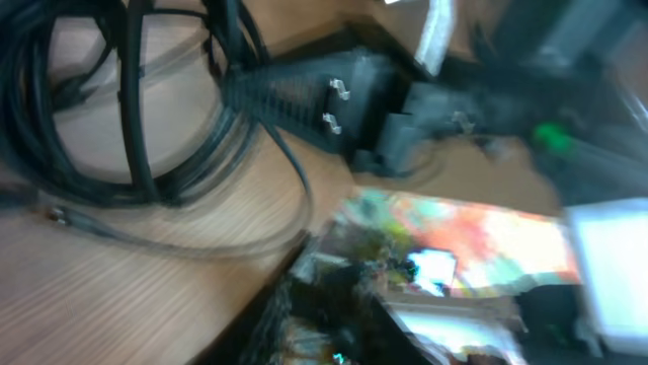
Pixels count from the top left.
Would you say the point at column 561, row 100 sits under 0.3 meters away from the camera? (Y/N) Y
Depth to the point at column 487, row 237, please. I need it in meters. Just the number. 2.084
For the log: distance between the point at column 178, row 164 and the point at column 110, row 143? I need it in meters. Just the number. 0.069
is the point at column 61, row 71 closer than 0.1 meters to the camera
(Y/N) N
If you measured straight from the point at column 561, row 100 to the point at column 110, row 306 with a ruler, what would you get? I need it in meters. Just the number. 0.338
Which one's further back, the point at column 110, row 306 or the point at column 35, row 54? point at column 110, row 306
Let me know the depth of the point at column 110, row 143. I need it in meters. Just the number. 0.226
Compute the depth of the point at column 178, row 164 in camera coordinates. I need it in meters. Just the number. 0.291
